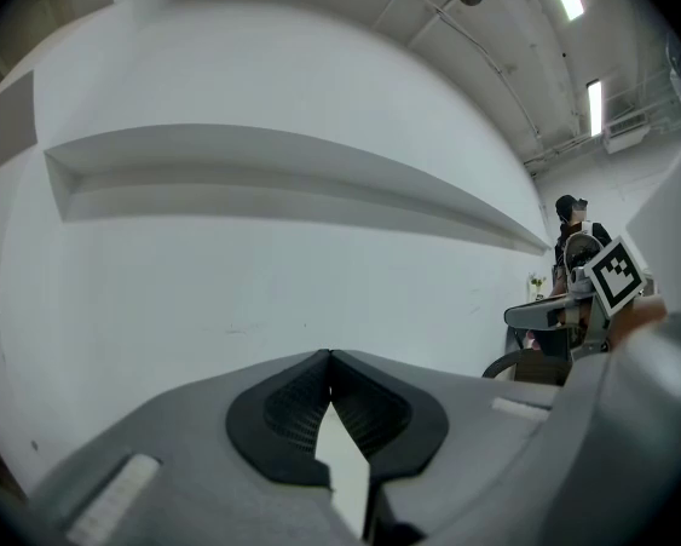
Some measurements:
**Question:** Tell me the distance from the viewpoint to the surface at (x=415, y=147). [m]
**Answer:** 0.527 metres

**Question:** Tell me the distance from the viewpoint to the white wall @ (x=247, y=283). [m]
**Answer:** 0.425 metres

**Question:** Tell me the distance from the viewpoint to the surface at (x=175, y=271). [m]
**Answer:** 0.349 metres

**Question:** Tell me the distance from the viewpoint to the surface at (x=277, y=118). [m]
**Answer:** 0.325 metres

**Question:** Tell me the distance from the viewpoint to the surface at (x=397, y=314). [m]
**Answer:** 0.620 metres

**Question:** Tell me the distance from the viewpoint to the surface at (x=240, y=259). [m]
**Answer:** 0.423 metres

